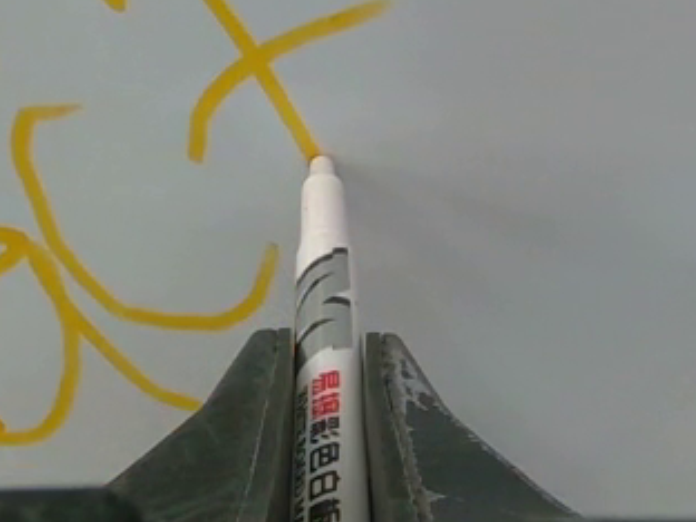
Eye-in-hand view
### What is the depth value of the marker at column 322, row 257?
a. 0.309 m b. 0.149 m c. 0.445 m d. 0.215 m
b

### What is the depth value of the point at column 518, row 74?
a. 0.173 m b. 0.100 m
a

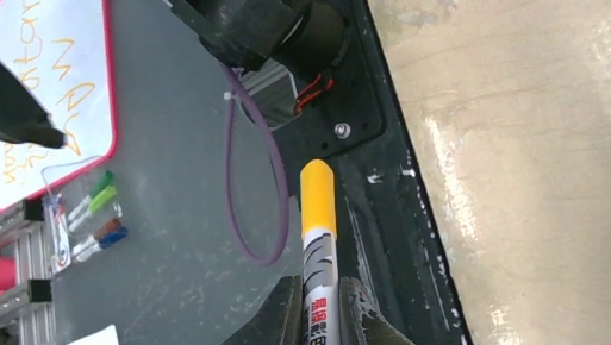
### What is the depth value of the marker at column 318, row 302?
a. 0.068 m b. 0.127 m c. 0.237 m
b

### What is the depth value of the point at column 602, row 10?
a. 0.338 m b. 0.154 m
a

